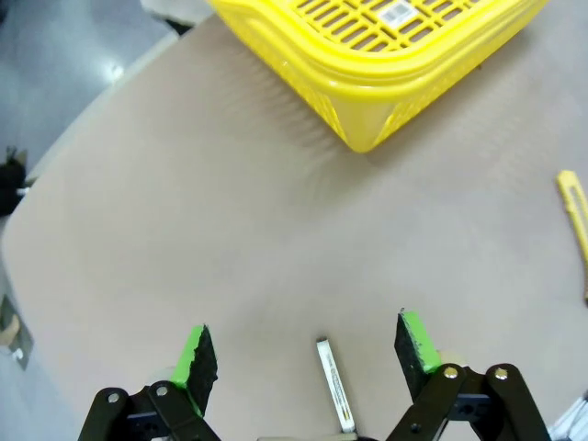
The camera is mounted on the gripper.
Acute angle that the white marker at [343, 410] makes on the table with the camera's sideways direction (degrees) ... 73
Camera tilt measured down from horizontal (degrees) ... 79
